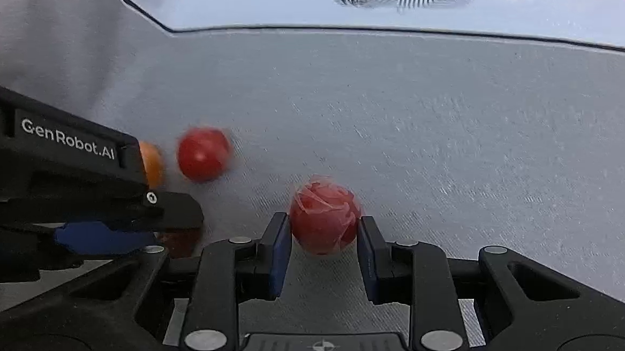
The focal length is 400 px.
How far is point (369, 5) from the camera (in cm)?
28.4
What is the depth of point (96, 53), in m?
0.266
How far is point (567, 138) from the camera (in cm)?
19.4
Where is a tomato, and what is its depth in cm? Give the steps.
Position in the image: (204, 150)
Edges: (177, 154), (231, 154)
Size in the image = 231 − 177 = 54 px
Physical size ≈ 3.1 cm
Depth = focal length × physical size / size in the image = 400 × 3.1 / 54 = 23.0 cm
